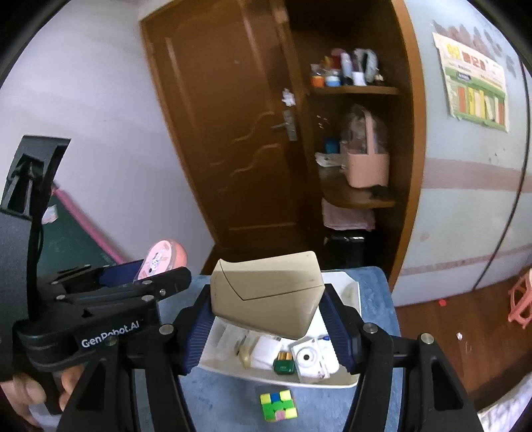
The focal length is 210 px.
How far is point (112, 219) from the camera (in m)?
0.766
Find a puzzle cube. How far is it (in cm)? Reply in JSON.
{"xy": [278, 405], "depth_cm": 25.6}
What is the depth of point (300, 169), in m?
1.218
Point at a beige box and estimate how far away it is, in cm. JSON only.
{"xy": [266, 296], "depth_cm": 9.3}
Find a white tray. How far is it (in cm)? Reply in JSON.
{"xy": [352, 292], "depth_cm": 41.2}
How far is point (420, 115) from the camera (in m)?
0.382
